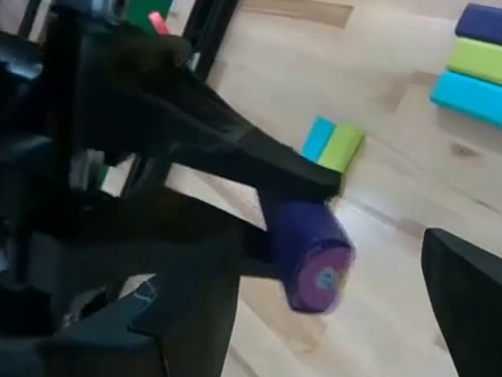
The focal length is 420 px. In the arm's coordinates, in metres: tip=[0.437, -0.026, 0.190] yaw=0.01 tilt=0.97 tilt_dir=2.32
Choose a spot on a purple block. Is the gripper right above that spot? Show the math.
Purple block: at (312, 251)
Spot straight below the gripper: (342, 251)
Offset right in the picture ≈ -0.005 m
Offset up in the picture ≈ 0.000 m
Picture right, in the arm's axes = (cos(yaw), sin(yaw)) = (cos(0.01), sin(0.01)) = (1.000, 0.010)
Picture up, in the arm's axes = (-sin(yaw), cos(yaw)) = (-0.010, 1.000)
Move = offset right × picture right + offset up × picture up = -0.005 × (1.000, 0.010) + 0.000 × (-0.010, 1.000) = (-0.005, 0.000) m
Goal = tip + move = (0.437, -0.026) + (-0.005, 0.000) = (0.432, -0.026) m
Length of the move = √((-0.005)² + 0.000²) = 0.005 m
Lined up (within 0.02 m)? 0.005 < 0.02, so yes
